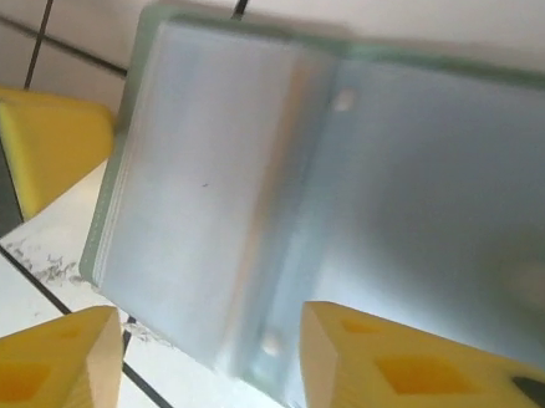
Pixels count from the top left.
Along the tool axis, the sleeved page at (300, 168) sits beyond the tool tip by 5.7 cm.
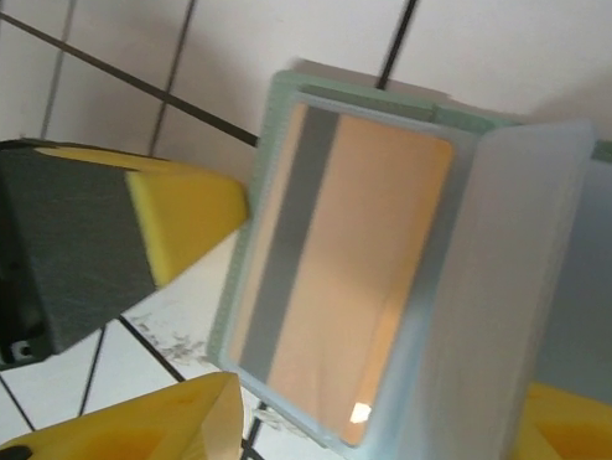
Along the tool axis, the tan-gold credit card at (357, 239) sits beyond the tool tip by 5.0 cm.
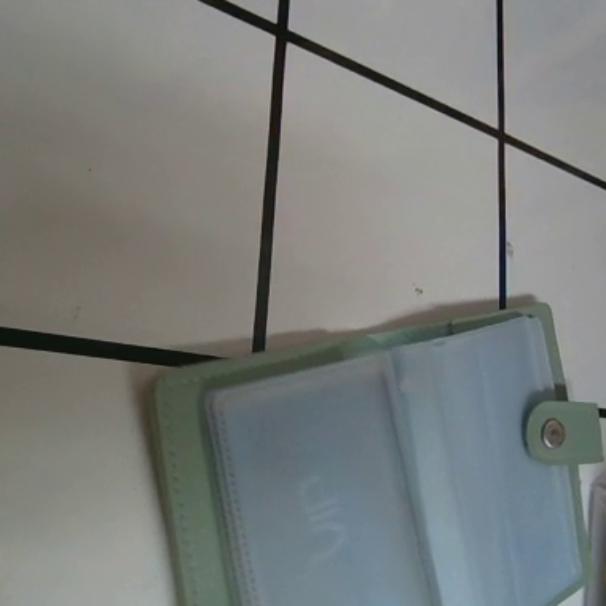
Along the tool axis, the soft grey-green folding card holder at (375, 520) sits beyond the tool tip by 5.8 cm.
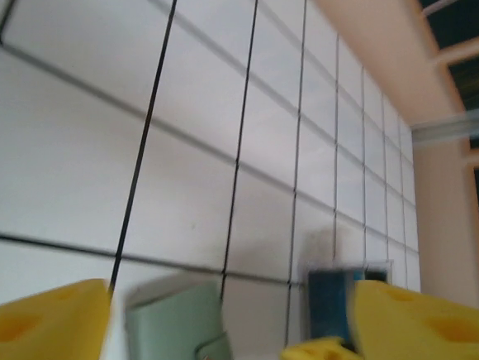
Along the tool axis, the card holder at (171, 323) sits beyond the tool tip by 8.4 cm.
